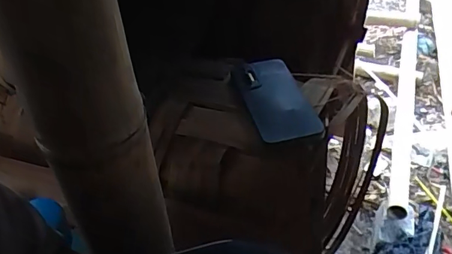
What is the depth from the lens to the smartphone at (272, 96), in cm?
57.3
